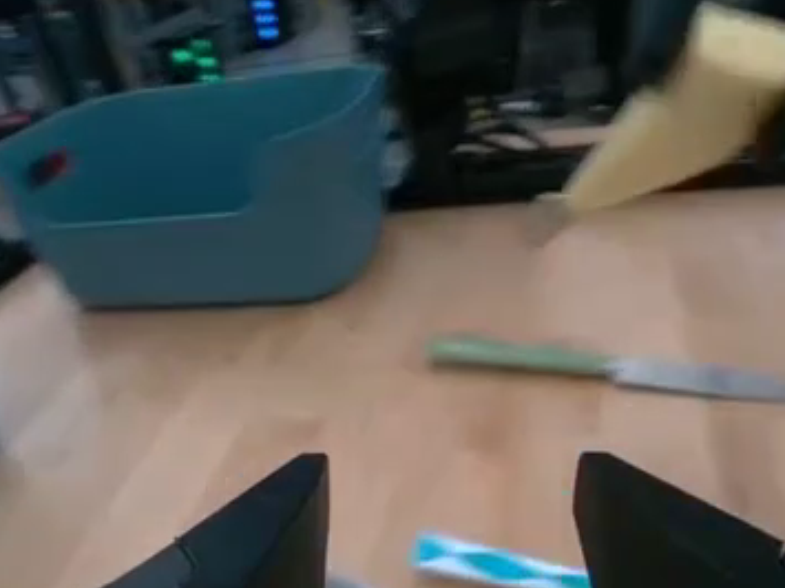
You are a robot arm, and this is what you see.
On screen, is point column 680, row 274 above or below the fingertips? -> above
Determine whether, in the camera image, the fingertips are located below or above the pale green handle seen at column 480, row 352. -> below
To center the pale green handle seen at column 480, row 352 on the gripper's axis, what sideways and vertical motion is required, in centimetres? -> 4.1 right / 7.6 down
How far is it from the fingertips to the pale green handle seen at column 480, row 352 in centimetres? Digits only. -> 30.7
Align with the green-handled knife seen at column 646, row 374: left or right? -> right
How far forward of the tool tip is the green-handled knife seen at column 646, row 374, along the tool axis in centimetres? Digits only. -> 26.2
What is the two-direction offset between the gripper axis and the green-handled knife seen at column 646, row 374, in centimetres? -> 12.6 right / 7.7 down
